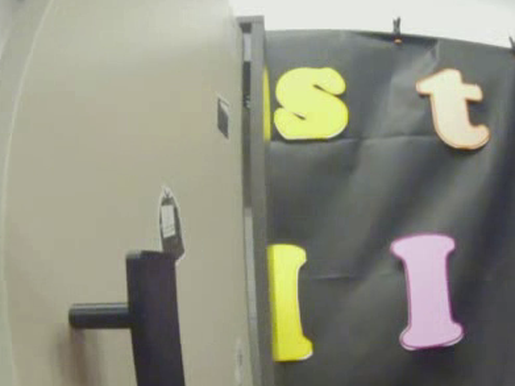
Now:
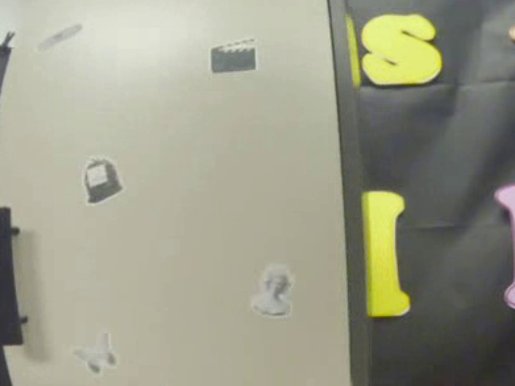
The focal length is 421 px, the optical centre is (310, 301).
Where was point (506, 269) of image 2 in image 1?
[400, 314]
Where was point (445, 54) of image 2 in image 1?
[352, 109]
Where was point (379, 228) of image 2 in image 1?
[283, 279]
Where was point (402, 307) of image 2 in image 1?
[305, 352]
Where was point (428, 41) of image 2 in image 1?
[337, 95]
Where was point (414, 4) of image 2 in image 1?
[328, 56]
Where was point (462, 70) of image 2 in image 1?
[368, 124]
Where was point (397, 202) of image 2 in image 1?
[299, 254]
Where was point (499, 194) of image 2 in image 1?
[394, 245]
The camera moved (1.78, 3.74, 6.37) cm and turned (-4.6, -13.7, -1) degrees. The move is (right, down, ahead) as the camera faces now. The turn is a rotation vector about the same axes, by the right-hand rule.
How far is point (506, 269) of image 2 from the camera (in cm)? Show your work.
In image 1: (400, 314)
Lens distortion: too large to triangulate
Depth by eye ~ 78.0 cm
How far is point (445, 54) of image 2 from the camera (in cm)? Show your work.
In image 1: (352, 109)
Lens distortion: too large to triangulate
Depth by eye ~ 75.9 cm
